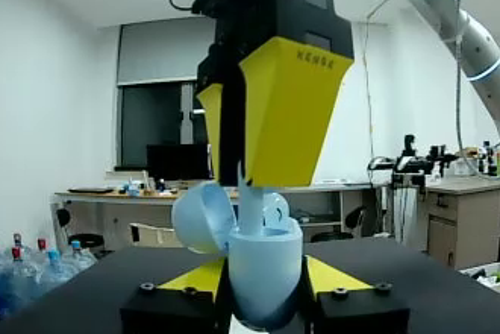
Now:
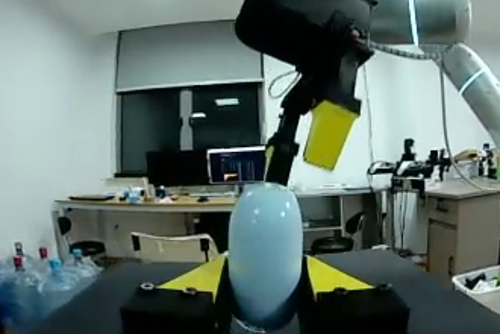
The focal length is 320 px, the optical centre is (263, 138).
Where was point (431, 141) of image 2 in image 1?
[431, 138]
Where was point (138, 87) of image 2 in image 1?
[139, 81]
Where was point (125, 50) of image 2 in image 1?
[126, 44]
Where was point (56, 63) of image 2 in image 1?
[58, 55]
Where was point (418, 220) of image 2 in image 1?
[418, 216]
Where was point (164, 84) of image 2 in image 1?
[165, 78]
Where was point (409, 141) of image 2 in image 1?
[410, 137]
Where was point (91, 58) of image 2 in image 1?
[93, 51]
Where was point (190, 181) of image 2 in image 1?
[189, 175]
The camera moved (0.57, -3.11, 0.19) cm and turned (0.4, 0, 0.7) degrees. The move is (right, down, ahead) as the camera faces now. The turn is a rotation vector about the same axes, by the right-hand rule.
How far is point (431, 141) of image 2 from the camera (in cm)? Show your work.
In image 1: (431, 138)
Lens distortion: too large to triangulate
Depth by eye ≈ 282.4 cm
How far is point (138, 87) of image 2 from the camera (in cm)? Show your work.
In image 1: (139, 81)
Lens distortion: too large to triangulate
Depth by eye ≈ 312.6 cm
